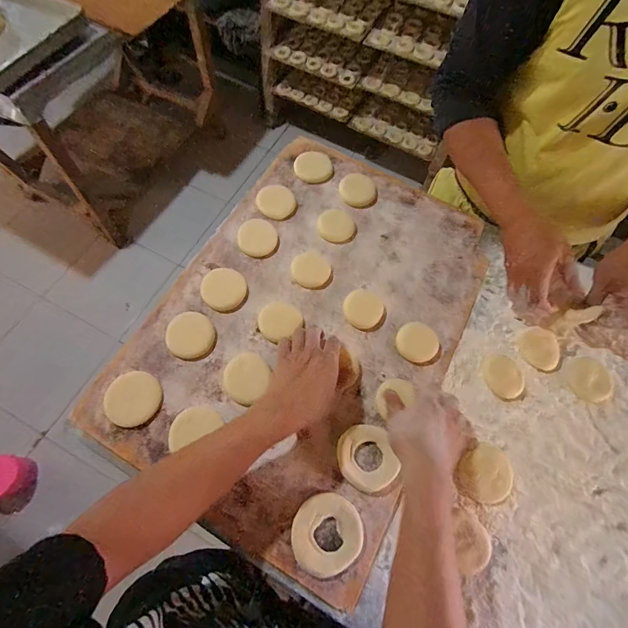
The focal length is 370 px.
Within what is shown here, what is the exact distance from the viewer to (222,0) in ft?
5.06

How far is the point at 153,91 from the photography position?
1.58m

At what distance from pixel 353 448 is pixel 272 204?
414 millimetres

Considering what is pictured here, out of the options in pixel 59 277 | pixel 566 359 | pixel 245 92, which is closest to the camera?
pixel 566 359

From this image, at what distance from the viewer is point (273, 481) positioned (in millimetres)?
489

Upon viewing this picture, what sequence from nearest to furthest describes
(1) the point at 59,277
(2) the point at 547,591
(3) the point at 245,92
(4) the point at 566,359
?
(2) the point at 547,591 → (4) the point at 566,359 → (1) the point at 59,277 → (3) the point at 245,92

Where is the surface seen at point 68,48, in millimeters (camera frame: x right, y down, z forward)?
(-730, -788, 1015)

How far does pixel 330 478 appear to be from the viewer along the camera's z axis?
0.49 m

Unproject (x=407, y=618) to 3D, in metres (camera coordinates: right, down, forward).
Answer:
(0.086, 0.279, 0.361)

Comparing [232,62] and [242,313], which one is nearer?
[242,313]

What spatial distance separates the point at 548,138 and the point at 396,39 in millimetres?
1143

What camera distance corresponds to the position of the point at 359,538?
0.47 meters

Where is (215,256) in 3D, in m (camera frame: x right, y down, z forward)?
(-0.168, -0.098, 0.609)

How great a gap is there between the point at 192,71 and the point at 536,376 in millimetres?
1803

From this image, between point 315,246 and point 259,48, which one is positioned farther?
point 259,48

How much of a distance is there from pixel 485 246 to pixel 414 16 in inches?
50.02

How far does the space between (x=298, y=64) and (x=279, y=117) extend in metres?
0.33

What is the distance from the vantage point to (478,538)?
478mm

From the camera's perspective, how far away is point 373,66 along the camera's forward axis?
1566 mm

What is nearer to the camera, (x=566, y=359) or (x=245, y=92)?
(x=566, y=359)

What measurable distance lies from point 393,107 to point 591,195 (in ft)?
4.36

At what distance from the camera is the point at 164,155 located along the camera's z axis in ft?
5.82

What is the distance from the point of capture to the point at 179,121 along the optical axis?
1.72 m
